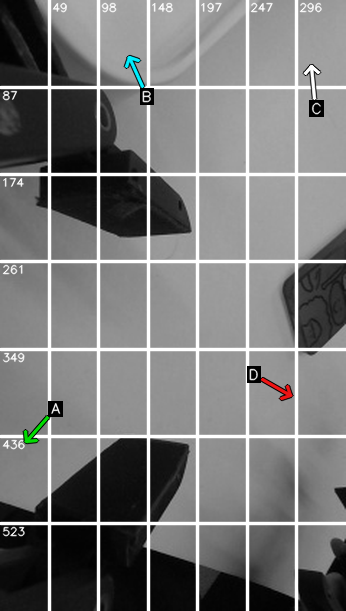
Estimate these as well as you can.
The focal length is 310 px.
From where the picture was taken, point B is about 0.16 m away.
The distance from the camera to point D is 0.29 m.
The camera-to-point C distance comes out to 0.22 m.
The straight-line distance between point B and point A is 0.21 m.
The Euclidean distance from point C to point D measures 0.26 m.
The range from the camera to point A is 0.17 m.
